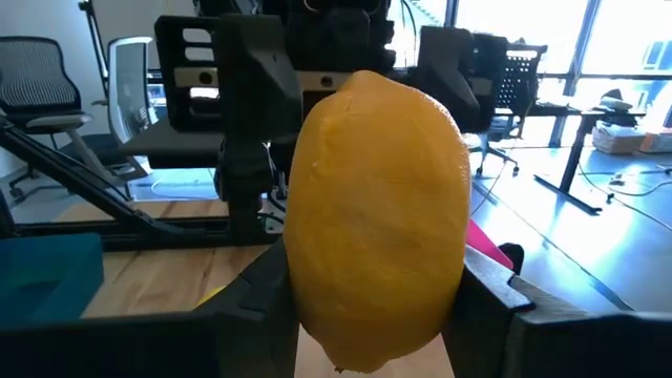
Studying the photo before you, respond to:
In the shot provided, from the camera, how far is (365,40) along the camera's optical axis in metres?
0.18

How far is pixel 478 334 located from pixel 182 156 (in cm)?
88.2

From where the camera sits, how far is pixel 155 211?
2.170ft

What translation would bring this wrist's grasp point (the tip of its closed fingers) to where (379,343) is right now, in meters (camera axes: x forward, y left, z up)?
(-0.031, 0.002, -0.017)

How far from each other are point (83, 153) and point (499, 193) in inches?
118.39

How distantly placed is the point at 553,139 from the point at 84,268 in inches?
175.26

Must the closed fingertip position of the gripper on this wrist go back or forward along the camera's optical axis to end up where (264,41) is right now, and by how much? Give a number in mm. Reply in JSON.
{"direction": "forward", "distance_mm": 37}

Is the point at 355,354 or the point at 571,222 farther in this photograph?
the point at 571,222

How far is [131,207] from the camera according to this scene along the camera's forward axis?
0.53 metres

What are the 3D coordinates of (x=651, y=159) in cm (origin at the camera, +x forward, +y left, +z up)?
(397.8, -362.8, 36.6)

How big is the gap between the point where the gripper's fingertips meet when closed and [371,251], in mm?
36

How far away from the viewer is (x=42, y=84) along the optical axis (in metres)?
2.49

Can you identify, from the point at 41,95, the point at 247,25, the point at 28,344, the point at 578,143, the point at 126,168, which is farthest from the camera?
the point at 578,143

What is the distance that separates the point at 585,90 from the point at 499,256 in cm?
465.1

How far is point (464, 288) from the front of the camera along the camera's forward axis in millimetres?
79

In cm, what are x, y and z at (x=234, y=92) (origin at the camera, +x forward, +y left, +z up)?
(15.4, 4.9, 4.4)

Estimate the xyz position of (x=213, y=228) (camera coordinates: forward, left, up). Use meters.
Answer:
(0.589, 0.224, -0.066)

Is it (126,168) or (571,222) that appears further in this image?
(571,222)

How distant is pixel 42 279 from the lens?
45.4 cm

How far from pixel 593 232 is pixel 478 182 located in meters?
1.04

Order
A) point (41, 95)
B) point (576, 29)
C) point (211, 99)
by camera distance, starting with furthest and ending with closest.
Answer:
point (576, 29), point (41, 95), point (211, 99)

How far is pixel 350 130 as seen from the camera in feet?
0.25

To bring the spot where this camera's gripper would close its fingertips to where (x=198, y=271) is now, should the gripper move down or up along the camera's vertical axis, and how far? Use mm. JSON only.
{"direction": "down", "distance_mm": 102}

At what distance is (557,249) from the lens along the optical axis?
220.9 centimetres

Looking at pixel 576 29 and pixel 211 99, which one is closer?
pixel 211 99

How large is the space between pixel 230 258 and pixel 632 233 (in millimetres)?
2930

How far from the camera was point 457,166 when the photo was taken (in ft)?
0.26
